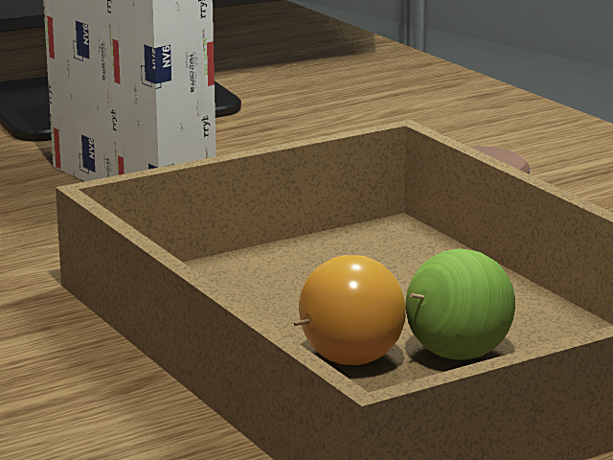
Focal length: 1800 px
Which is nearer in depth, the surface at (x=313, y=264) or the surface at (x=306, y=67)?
The surface at (x=313, y=264)
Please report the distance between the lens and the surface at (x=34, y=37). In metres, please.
Approximately 1.9 metres
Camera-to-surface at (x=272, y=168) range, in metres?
Approximately 1.3 metres
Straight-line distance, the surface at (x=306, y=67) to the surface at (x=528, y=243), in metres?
Approximately 0.6 metres
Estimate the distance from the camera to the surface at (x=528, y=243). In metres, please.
Approximately 1.3 metres
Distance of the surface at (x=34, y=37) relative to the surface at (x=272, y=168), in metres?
Approximately 0.7 metres
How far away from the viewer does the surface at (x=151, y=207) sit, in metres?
Approximately 1.3 metres
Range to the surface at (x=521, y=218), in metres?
Approximately 1.3 metres
